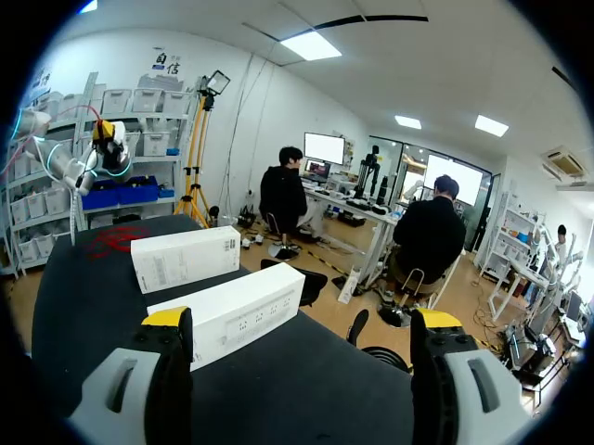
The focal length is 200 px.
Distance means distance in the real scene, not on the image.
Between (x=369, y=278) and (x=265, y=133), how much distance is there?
2.57 m

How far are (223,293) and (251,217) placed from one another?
2.73m

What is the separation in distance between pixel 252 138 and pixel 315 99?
65.93 inches

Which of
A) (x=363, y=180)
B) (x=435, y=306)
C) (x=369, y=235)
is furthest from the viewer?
(x=363, y=180)

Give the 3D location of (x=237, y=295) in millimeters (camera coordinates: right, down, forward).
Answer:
(-99, 105, 275)

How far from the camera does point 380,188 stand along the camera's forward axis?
4.74 meters

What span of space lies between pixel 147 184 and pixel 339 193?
2.02m

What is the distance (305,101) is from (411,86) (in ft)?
6.41

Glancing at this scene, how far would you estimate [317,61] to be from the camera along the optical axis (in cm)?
209.7

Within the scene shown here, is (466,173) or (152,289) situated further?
(466,173)

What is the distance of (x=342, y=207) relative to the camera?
6.118 feet

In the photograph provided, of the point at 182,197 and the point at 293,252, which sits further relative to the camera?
the point at 293,252

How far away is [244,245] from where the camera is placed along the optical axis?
83.05 inches

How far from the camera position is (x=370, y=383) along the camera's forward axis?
0.25 m

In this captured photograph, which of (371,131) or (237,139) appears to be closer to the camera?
(237,139)

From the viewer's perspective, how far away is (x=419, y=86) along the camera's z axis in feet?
6.24

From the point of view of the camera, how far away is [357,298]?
1.72 meters

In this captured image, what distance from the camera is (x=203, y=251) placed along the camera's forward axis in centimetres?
41.4

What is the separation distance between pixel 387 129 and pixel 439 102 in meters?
2.96

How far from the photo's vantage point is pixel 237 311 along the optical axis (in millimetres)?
252

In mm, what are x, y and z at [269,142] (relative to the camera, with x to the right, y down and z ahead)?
(-528, -1380, 2951)

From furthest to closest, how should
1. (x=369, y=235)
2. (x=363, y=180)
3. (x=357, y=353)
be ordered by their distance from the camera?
(x=363, y=180) → (x=369, y=235) → (x=357, y=353)

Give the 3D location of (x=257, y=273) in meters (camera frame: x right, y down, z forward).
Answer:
(-0.081, 0.084, 0.342)
